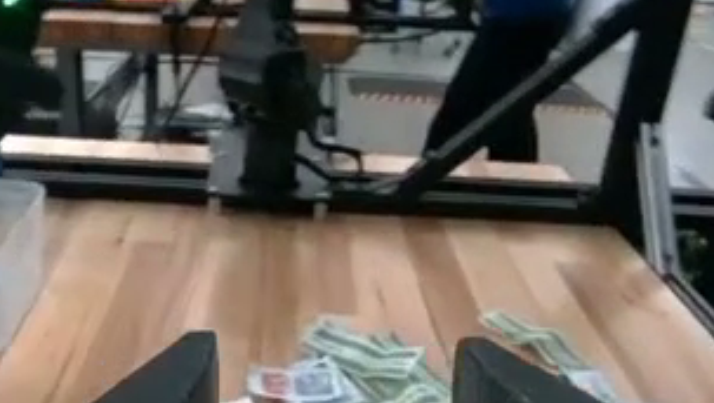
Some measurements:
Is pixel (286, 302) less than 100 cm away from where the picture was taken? Yes.
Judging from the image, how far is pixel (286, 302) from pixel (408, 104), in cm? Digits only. 317.4
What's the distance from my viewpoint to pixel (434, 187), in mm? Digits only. 822
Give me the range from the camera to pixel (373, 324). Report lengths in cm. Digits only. 59.2
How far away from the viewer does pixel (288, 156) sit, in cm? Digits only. 78.1
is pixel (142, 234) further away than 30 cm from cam Yes.
